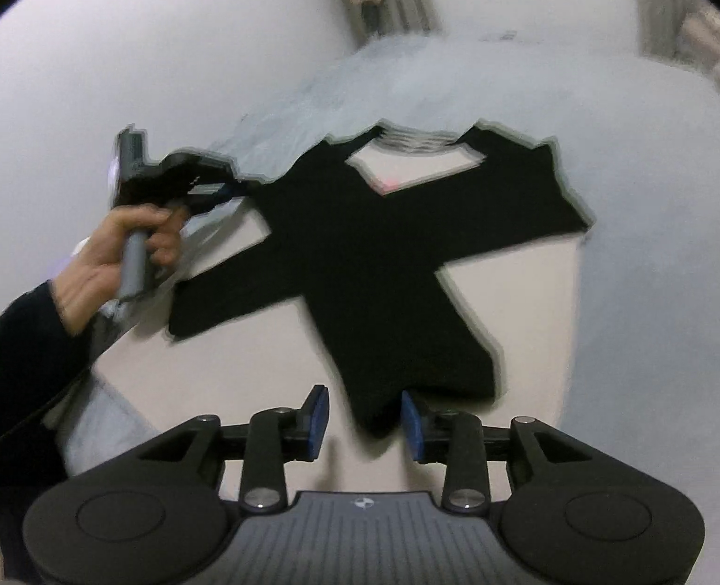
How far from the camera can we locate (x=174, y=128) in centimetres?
119.3

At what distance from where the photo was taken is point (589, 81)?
1.728 feet

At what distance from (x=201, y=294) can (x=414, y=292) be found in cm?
21.5

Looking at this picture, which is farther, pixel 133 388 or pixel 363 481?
pixel 133 388

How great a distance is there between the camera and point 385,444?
0.598 ft

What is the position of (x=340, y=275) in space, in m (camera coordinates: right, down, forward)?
(-0.016, -0.014, 0.286)

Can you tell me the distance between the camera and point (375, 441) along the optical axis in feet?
0.606

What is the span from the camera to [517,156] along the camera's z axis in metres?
0.333

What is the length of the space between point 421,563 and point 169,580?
3.6cm

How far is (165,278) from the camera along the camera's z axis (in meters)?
0.339

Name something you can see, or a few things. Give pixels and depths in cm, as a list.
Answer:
- white wall (128,60): 90.4 cm
- beige board (515,288): 23.0 cm
- black sweater (388,250): 29.0 cm

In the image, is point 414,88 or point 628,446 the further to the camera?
point 414,88

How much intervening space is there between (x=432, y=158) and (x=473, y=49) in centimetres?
83.1

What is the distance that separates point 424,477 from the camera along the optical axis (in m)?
0.163

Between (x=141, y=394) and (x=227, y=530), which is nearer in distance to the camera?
(x=227, y=530)

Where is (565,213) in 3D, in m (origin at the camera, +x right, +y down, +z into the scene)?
(0.174, -0.070, 0.254)

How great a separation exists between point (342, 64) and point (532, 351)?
124.2 cm

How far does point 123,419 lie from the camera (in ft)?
0.807
